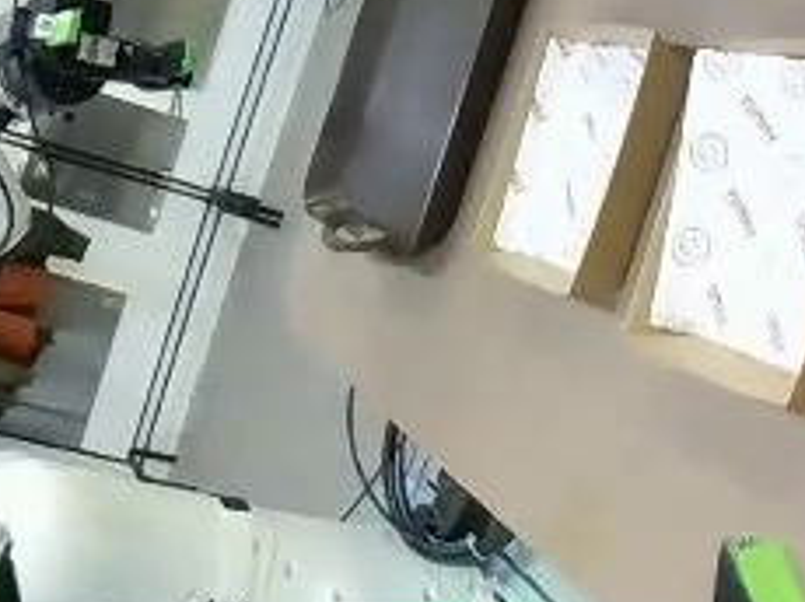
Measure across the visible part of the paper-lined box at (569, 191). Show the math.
True size ≈ 14.7 cm
Edge pixels: (539, 284), (624, 29)
Size in pixels = √((624 − 539)² + (284 − 29)²) = 269 px
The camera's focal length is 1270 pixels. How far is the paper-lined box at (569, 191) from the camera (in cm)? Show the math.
Depth = focal length × true size / size in pixels = 1270 × 14.7 / 269 = 69.4 cm
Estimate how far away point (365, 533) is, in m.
1.03
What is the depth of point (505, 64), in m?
0.85
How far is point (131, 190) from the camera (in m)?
4.26
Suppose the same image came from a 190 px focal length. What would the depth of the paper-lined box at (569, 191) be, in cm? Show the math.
Depth = focal length × true size / size in pixels = 190 × 14.7 / 269 = 10.4 cm
